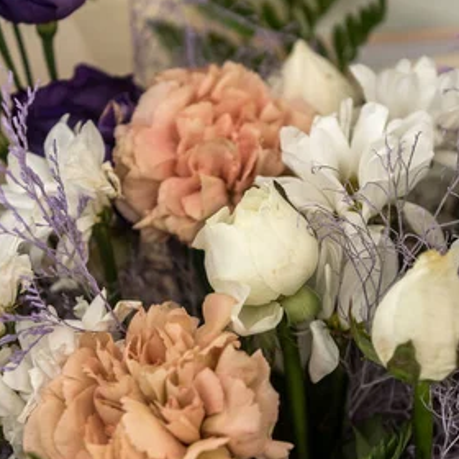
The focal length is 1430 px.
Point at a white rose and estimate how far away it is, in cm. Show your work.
Location: (258, 254)
Endpoints: (256, 331), (261, 181)
Apparent size = sqrt((261 - 256)^2 + (331 - 181)^2) = 150 px
True size: about 4.2 cm
Depth = focal length * true size / apparent size = 1430 * 4.2 / 150 = 40.0 cm
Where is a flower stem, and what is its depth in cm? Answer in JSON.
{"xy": [295, 395], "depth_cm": 43.6}
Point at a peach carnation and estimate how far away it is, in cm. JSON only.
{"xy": [166, 433], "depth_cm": 36.9}
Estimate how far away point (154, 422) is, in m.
0.37
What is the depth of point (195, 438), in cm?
37.1
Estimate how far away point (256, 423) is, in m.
0.37
